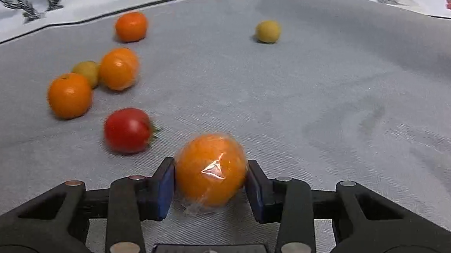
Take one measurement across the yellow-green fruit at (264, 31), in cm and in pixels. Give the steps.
Physical size ≈ 2.8 cm
Edge pixels: (255, 31), (280, 31)
Apparent size = 280 - 255 = 25 px
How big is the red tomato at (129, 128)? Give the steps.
Physical size ≈ 3.0 cm
Edge pixels: (129, 108), (129, 153)
Apparent size = 153 - 108 = 45 px
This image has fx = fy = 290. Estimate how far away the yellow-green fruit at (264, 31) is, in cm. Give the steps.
Distance from the camera = focal length × physical size / apparent size = 290 × 2.8 / 25 = 32.5 cm
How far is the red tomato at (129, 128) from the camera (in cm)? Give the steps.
Distance from the camera = focal length × physical size / apparent size = 290 × 3.0 / 45 = 19.3 cm
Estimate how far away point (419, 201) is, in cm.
14.1
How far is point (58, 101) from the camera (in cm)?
20.9
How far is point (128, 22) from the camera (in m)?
0.312
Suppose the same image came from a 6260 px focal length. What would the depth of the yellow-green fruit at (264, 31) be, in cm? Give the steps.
Distance from the camera = focal length × physical size / apparent size = 6260 × 2.8 / 25 = 701.1 cm
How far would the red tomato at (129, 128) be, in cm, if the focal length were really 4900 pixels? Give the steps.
Distance from the camera = focal length × physical size / apparent size = 4900 × 3.0 / 45 = 326.7 cm
